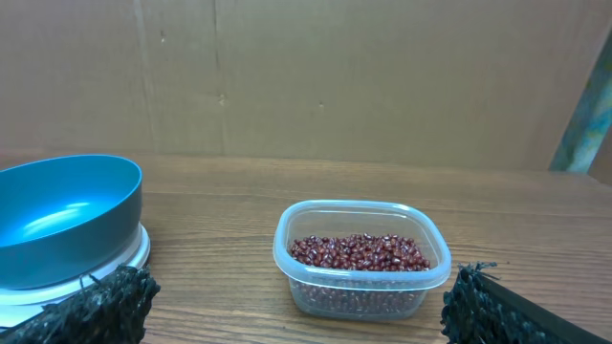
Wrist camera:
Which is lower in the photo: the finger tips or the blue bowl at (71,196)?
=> The finger tips are lower in the photo.
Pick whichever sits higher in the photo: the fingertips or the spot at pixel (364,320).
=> The fingertips are higher in the photo.
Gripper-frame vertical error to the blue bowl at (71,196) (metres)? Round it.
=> The up/down move of the end effector in its own frame that lines it up with the blue bowl at (71,196) is 0.11 m down.
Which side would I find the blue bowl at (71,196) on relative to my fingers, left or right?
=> Compared with the jaws, the blue bowl at (71,196) is off to the left.
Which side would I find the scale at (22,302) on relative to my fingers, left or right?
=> Compared with the jaws, the scale at (22,302) is off to the left.
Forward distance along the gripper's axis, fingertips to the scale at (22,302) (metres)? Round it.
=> Looking down the gripper's axis, the fingertips are behind the scale at (22,302) by 0.12 m.
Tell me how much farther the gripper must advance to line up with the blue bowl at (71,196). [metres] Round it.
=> Only counting the approach direction, the blue bowl at (71,196) is forward of the fingertip plane by 0.25 m.
